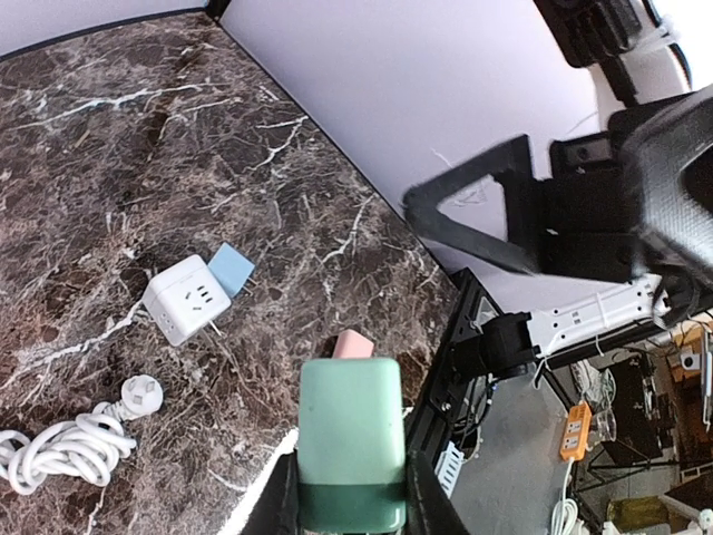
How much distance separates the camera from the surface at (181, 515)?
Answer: 26.7 cm
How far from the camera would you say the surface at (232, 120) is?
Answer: 49.7 cm
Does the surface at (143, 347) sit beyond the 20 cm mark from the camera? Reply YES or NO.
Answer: YES
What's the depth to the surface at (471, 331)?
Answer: 63.3 cm
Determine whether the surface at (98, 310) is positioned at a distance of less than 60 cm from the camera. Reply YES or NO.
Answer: YES
